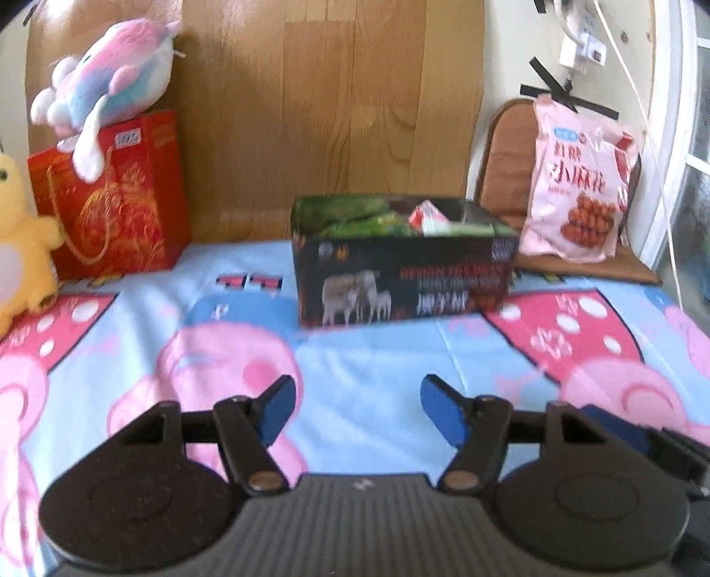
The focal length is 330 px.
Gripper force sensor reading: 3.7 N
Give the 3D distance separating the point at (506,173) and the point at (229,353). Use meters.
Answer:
Roughly 0.434 m.
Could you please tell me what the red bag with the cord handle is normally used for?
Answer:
Carrying gifts or other items.
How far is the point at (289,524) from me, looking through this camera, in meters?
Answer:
Estimated at 0.047 m.
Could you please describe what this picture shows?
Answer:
A black gripper reaches toward a surface with a colourful cartoon-patterned cover, on which there are a dark open box, a red gift bag, plush toys and a pink snack bag.
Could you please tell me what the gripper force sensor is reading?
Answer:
The gripper force sensor is reading 3.7 N.
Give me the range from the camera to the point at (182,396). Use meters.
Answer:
I'd estimate 0.206 m.
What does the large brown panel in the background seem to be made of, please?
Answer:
It seems to be made of wood.
